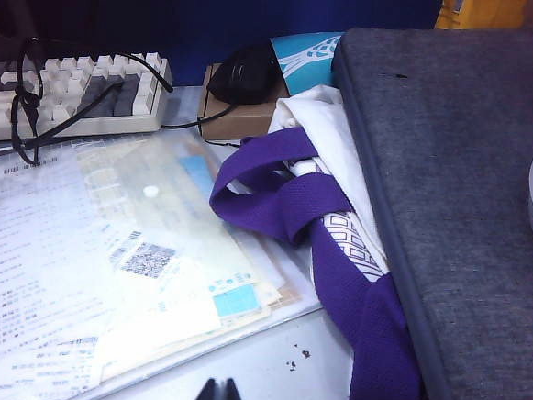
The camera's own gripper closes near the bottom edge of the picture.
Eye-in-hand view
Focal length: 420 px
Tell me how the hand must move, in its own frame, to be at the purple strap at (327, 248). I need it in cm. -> 4.7 right; 6.3 down; 14.2 forward
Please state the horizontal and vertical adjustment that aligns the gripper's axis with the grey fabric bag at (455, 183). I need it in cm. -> 12.2 right; 3.0 down
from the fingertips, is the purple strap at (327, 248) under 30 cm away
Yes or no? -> yes
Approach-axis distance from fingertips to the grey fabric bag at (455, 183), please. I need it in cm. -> 16.3
